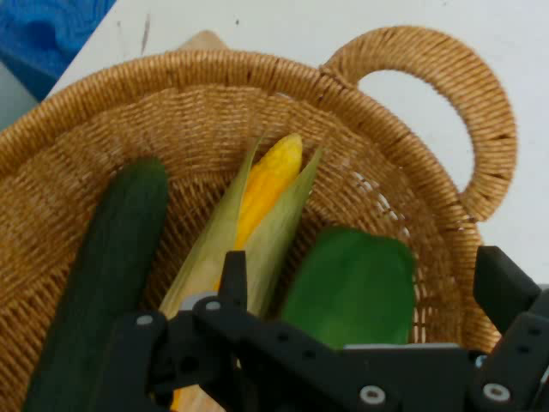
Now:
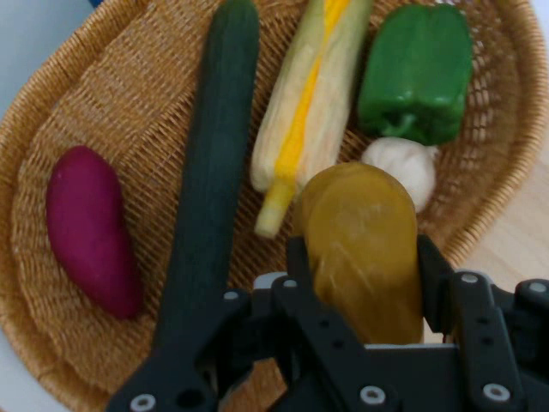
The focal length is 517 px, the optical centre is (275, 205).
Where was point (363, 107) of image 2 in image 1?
hidden
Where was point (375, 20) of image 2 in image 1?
[312, 208]
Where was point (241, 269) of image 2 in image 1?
out of view
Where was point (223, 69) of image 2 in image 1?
[107, 260]
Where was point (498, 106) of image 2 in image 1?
hidden
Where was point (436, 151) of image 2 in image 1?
hidden
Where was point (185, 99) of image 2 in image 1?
[59, 274]
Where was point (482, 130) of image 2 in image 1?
hidden
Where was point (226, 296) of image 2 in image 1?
on the gripper
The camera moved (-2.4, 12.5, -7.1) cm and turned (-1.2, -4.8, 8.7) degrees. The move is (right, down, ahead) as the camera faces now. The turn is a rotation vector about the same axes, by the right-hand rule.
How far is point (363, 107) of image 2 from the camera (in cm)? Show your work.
Same point in image 1: hidden, so can't triangulate
Depth by eye ≈ 32.3 cm
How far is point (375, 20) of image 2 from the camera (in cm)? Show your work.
Same point in image 1: (312, 208)
Lens distortion: small
With the camera's turn undone = (312, 208) rotated by (1.2, 4.8, -8.7) degrees = (355, 188)
Shift in y = 188 − 20 = 168 px
Pixels from centre = 188 − 205 = -17 px
Depth = (focal length × move down − pixels from centre × move ahead) / shift = (517 × 12.5 − (-17) × (-7.1)) / 168 = (6462.5 − 120.7) / 168 = 6341.8 / 168 = 37.7 cm
